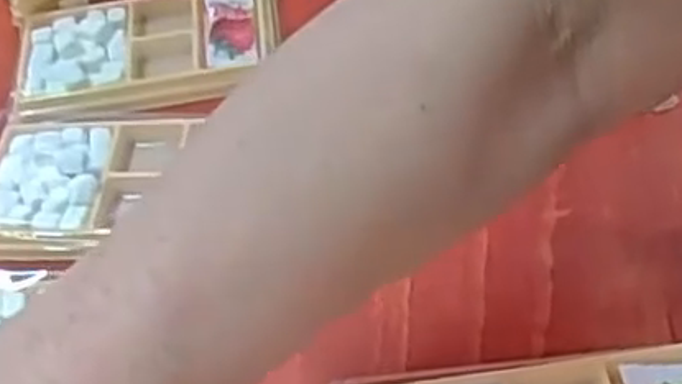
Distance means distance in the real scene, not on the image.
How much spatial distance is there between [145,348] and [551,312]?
189mm

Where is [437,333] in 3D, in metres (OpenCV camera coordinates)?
(0.037, 0.055, 0.384)

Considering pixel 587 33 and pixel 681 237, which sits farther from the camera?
pixel 681 237

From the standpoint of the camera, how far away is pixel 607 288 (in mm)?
396

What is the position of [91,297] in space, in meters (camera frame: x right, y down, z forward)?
(-0.066, 0.028, 0.258)

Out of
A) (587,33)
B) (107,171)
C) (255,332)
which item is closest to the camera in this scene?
(255,332)

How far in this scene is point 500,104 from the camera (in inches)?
11.28

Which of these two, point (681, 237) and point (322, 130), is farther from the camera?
point (681, 237)

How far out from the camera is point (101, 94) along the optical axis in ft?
1.595

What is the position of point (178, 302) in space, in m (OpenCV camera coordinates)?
(-0.042, 0.029, 0.255)

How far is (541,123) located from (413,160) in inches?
1.80

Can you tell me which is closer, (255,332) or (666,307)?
(255,332)

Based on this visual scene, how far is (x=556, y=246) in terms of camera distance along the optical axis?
0.411 meters

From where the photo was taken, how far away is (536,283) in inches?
15.78

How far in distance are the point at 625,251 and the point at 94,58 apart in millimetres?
272

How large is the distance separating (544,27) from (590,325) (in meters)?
0.140

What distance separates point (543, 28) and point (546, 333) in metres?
0.136

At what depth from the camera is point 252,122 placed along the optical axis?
0.894 ft

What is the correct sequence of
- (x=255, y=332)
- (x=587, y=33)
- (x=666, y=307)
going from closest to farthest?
(x=255, y=332)
(x=587, y=33)
(x=666, y=307)

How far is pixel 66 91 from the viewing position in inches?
19.19

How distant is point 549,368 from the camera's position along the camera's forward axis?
36.4 centimetres

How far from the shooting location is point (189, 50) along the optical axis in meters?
0.514

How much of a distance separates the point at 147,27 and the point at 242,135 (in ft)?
0.940
